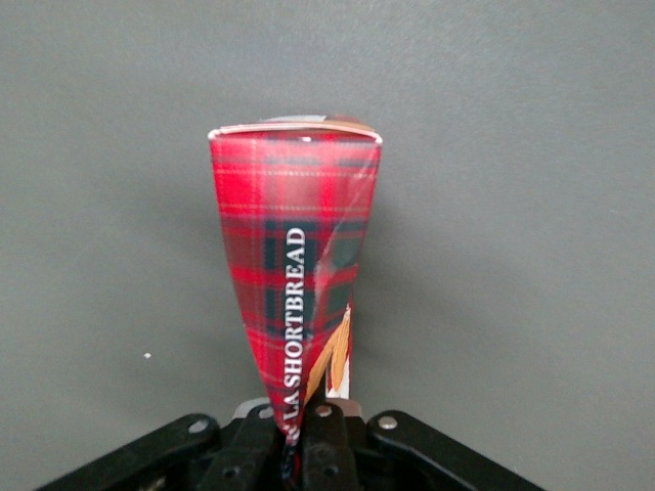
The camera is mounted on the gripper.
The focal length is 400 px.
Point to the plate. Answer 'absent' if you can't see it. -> absent
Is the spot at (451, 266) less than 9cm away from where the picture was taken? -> No
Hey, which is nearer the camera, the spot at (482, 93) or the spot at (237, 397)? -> spot at (482, 93)
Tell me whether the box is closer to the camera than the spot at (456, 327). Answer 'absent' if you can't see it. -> Yes
